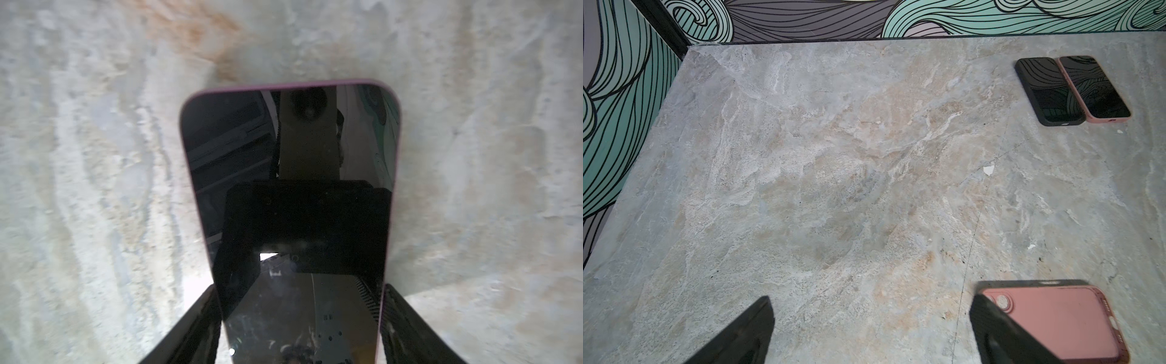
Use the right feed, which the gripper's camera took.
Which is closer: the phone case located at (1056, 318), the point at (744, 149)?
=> the phone case located at (1056, 318)
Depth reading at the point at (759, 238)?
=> ~275 millimeters
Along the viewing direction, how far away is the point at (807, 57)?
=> ~420 millimeters
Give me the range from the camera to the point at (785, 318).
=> ~238 millimeters
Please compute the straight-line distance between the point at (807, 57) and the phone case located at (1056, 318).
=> ~552 millimeters
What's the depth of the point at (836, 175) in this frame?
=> ~313 millimeters
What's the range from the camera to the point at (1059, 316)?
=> ~237 millimeters
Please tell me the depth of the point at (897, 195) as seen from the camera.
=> ~299 millimeters
